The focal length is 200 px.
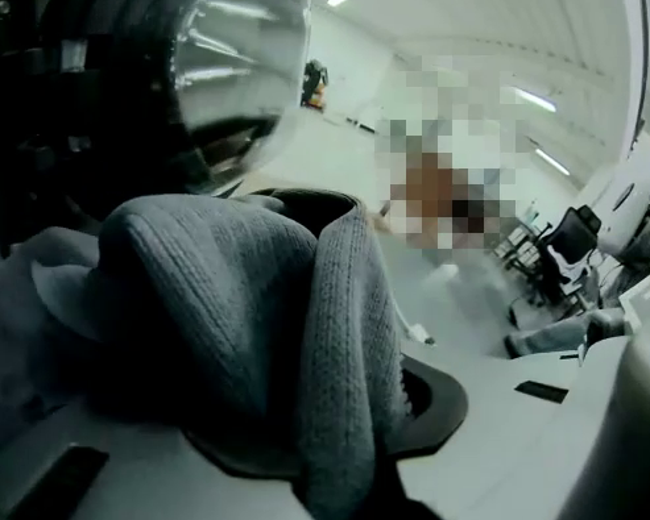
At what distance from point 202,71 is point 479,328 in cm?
121.8

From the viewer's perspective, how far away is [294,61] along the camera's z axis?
0.778ft

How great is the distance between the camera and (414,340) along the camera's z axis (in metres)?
0.627

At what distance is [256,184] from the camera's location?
1017 mm

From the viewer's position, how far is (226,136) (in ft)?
0.584

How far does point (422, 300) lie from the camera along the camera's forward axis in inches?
31.16

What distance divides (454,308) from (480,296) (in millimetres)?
354

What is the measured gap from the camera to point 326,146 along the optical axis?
2364 millimetres

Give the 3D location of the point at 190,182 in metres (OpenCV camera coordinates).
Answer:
(-0.137, -0.076, 0.168)

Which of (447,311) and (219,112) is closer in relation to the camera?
(219,112)

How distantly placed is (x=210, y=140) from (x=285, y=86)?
0.200 meters

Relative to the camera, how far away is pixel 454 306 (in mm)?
863

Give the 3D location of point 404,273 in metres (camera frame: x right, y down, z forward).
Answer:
(0.348, 0.062, 0.857)

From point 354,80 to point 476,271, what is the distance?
18.381 feet

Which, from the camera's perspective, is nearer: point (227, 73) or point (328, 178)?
point (227, 73)

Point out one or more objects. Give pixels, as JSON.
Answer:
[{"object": "cloth", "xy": [234, 308]}]

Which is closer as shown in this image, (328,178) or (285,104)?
(285,104)

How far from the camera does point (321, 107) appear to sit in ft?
14.274
